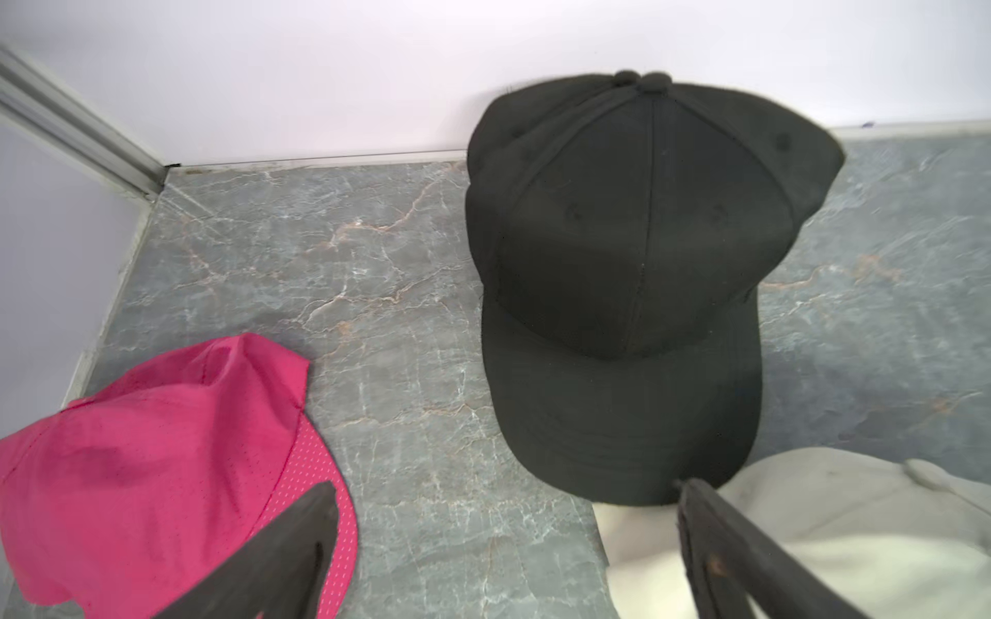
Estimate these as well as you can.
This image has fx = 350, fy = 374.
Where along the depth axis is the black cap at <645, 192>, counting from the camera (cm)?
16.5 cm
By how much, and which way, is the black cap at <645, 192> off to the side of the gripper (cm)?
Right 6.9 cm
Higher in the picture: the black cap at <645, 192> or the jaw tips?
The black cap at <645, 192>
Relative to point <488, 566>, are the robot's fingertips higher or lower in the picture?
Higher
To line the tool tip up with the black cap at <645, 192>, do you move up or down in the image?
Up
